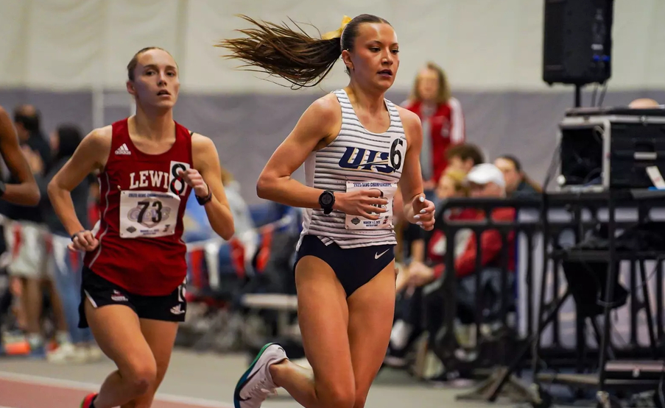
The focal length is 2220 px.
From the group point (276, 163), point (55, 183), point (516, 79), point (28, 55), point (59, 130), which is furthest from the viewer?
point (28, 55)

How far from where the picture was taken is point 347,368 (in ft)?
28.5

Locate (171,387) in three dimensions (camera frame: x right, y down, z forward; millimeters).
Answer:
(-1310, 1495, 18046)

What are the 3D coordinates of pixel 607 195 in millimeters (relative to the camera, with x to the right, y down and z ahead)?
(1780, -53, 14397)

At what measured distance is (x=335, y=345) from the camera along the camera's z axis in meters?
8.66

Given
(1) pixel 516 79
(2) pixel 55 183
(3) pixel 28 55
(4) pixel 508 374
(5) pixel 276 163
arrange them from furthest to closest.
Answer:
1. (3) pixel 28 55
2. (1) pixel 516 79
3. (4) pixel 508 374
4. (2) pixel 55 183
5. (5) pixel 276 163

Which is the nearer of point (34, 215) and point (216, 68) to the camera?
point (34, 215)

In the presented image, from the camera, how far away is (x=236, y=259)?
24.2 metres

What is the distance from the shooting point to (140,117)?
1041 cm

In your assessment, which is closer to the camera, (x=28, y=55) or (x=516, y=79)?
(x=516, y=79)

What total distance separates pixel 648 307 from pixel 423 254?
3144mm

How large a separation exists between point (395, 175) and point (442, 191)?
9.79m

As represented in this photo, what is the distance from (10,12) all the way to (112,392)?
21647 mm

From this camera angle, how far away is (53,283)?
22.5 meters

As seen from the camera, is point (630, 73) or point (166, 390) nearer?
point (166, 390)

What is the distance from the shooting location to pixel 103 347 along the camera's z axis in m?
9.92

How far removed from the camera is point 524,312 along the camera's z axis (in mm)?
18549

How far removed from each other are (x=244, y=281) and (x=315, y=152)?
49.5ft

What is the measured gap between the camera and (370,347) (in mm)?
8895

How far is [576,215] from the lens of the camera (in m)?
16.1

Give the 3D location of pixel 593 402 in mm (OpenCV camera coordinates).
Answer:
(1846, 1408, 15716)

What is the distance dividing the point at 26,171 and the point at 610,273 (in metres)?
4.37

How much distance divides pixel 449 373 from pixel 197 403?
2.66 metres
